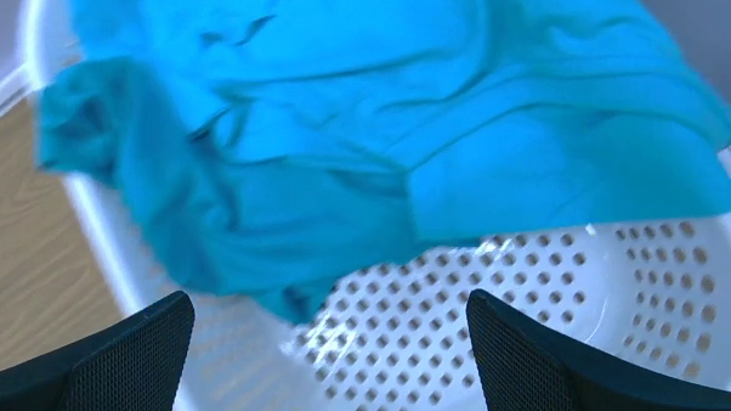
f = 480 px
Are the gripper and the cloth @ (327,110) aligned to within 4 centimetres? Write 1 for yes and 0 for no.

1

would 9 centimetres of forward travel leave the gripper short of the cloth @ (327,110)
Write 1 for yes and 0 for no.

1

